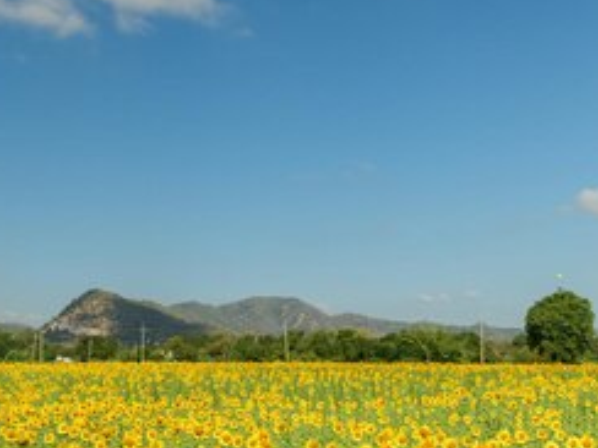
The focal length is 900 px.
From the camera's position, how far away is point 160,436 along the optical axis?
45.5 ft

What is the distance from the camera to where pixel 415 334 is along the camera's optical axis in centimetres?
6525

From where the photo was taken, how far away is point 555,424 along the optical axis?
1703 centimetres

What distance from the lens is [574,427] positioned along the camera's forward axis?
18.6m

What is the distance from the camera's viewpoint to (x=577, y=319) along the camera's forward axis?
232 feet

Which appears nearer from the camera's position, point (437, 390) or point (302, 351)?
point (437, 390)

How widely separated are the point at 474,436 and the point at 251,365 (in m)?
23.2

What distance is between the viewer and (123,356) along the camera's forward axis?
7132 centimetres

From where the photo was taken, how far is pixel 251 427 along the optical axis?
15.2 metres

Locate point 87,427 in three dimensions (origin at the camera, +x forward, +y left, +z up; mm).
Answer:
(14413, 3515, -3386)

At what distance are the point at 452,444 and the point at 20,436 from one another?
215 inches

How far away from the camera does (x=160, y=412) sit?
18.3 metres

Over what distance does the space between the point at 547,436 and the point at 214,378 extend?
1778cm

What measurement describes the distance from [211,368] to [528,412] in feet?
60.8

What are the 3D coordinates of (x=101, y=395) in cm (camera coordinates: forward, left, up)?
(2644, 599, -523)

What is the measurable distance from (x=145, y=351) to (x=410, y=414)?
5398 centimetres

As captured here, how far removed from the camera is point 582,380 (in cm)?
2933

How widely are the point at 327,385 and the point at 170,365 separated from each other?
12.4 metres

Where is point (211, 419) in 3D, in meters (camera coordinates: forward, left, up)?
(15.90, 1.59, -3.52)
